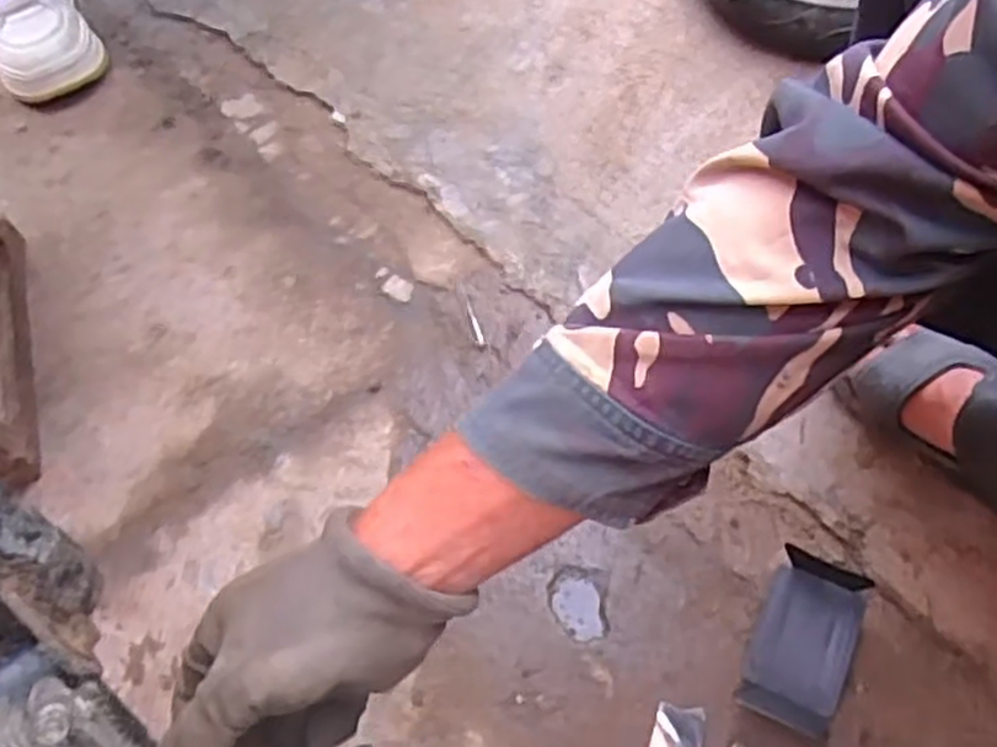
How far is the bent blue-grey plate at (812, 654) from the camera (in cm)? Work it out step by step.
Opposite edges: (833, 564), (773, 722)
True size ~ 11.0 cm
Size in the image = sqrt((833 - 773)**2 + (722 - 564)**2) = 169 px
Focal length ~ 880 px
Depth = focal length * true size / size in the image = 880 * 11.0 / 169 = 57.3 cm
